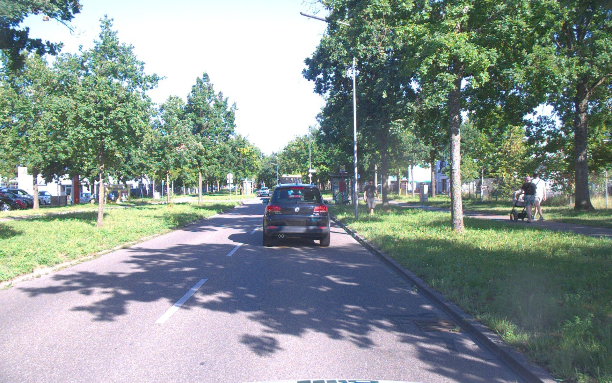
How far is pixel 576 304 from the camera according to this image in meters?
5.85

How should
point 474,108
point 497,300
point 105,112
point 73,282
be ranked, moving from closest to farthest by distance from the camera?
1. point 497,300
2. point 73,282
3. point 474,108
4. point 105,112

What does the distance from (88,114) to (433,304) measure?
16400 mm

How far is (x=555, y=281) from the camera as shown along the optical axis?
7.46 m

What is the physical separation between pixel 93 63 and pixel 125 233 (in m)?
7.13

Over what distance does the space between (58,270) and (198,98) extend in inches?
1262

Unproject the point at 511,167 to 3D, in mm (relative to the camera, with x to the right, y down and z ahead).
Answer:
(16138, -1615, 41433)

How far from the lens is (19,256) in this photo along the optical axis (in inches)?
480

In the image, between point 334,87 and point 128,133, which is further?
point 334,87

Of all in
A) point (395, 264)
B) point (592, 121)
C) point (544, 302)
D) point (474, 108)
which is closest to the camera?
point (544, 302)

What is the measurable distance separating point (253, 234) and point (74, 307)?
1040cm

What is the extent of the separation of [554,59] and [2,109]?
28875 millimetres

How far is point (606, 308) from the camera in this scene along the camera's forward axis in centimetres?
586

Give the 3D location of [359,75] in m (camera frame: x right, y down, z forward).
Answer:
(2.46, -5.48, 26.23)

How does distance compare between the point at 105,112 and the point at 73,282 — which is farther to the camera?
the point at 105,112

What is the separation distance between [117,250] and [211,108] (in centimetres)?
3135

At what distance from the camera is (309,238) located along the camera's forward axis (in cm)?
1361

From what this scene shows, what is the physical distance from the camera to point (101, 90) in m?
19.9

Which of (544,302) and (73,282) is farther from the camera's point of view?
(73,282)

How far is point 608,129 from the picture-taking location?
989 inches

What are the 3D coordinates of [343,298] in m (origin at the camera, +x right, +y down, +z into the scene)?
(0.46, 1.51, 7.40)

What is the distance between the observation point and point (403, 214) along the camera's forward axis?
24.8m

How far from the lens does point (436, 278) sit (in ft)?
26.4
